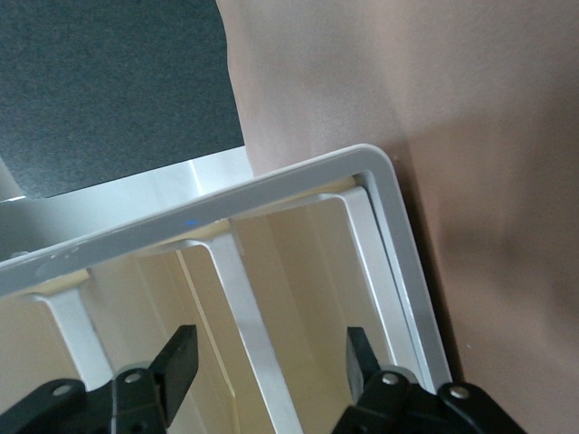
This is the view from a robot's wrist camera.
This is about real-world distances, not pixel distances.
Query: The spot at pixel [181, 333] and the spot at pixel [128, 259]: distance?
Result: Around 3.8 centimeters
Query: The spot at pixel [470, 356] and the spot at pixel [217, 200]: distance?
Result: Around 13.8 centimeters
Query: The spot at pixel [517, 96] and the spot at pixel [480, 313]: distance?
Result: Around 9.0 centimeters
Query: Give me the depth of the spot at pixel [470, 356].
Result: Around 16.5 centimeters
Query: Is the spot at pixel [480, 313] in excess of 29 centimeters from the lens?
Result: Nope
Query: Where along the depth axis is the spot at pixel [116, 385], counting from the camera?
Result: Around 10.8 centimeters
